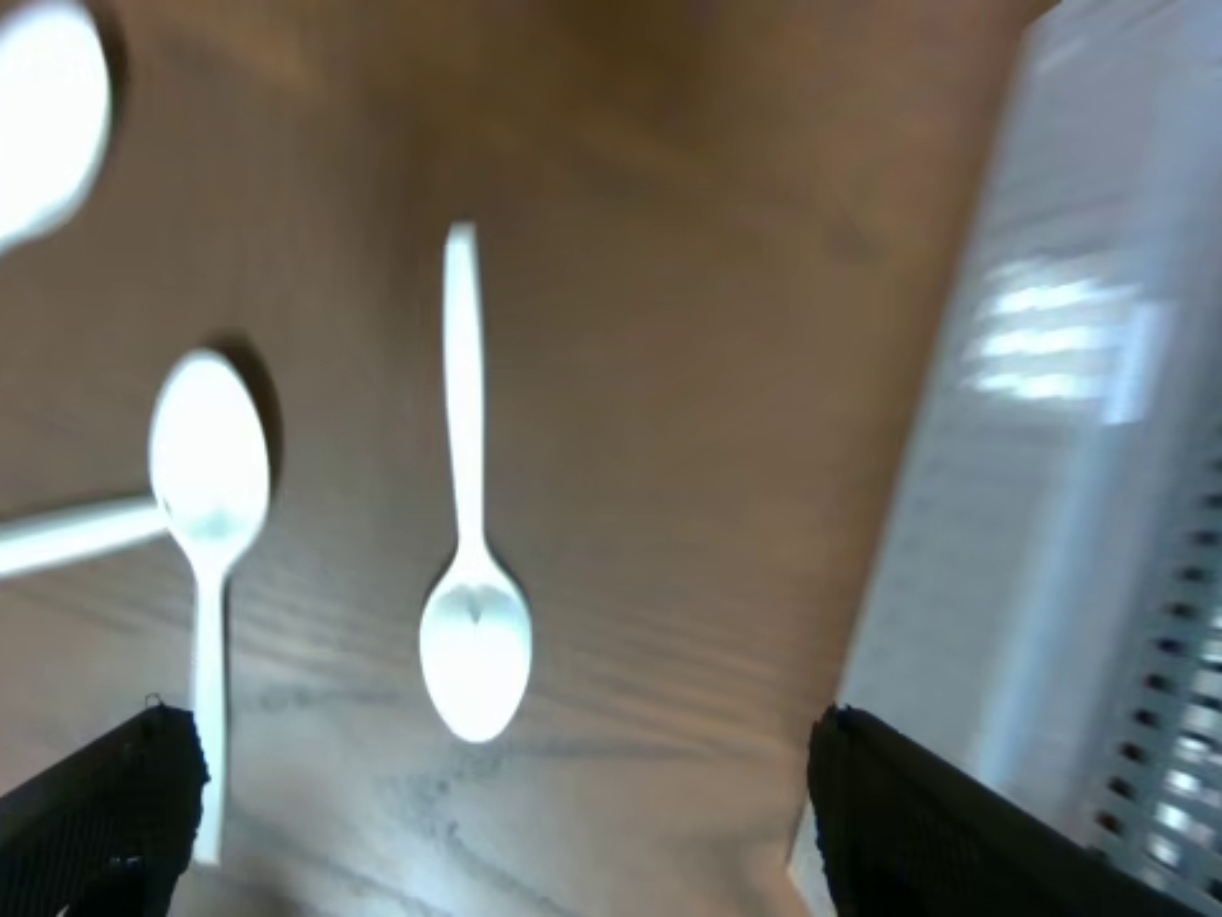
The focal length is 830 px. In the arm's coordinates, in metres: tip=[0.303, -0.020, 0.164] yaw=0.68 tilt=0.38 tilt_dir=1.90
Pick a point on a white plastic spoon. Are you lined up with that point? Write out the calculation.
White plastic spoon: pixel (212, 459)
Spot straight below the gripper: (420, 507)
Gap right in the image ≈ -0.065 m
Gap up in the image ≈ 0.017 m
Image right, in the arm's axes = (cos(yaw), sin(yaw)) = (cos(0.68), sin(0.68)) = (0.778, 0.629)
Image up, in the arm's axes = (-sin(yaw), cos(yaw)) = (-0.629, 0.778)
Move = gap right · image right + gap up · image up = -0.065 · (0.778, 0.629) + 0.017 · (-0.629, 0.778) = (-0.061, -0.028) m
New position = tip + move = (0.303, -0.020) + (-0.061, -0.028) = (0.242, -0.048) m
Distance to move = √((-0.061)² + (-0.028)²) = 0.067 m
Lined up (within 0.02 m)? 0.067 ≥ 0.02, so no
